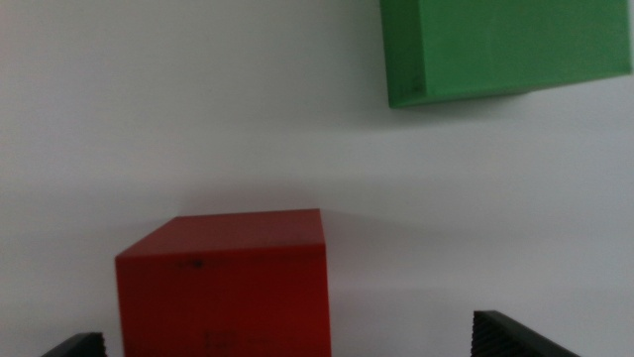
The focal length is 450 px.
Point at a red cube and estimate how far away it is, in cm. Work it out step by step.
Pixel: (226, 282)
Endpoints: (118, 294), (327, 282)
Apparent size = sqrt((327 - 118)^2 + (294 - 282)^2) = 209 px
Real size ≈ 5.2 cm
Distance from the camera = focal length * real size / apparent size = 450 * 5.2 / 209 = 11.2 cm
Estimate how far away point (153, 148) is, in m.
0.165
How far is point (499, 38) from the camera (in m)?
0.108
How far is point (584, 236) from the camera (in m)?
0.164
